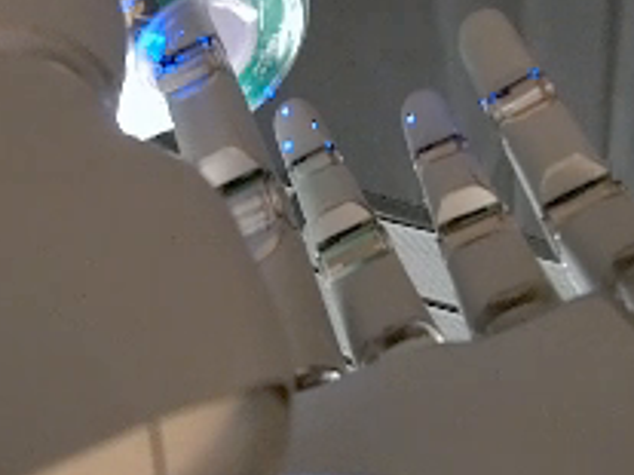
the point at (372, 176) further from lens than the point at (222, 68)
A. Yes
B. No
A. Yes
How far away from the viewer does the point at (405, 151) sit?
A. 453 mm
B. 830 mm
B. 830 mm
For this photo, is the point at (182, 75) or the point at (160, 445) closer to the camera?
A. the point at (182, 75)
B. the point at (160, 445)
B. the point at (160, 445)
dist the point at (405, 151) to the point at (372, 176)?
A. 132 mm
B. 234 mm
C. 413 mm
D. 75 mm
D. 75 mm
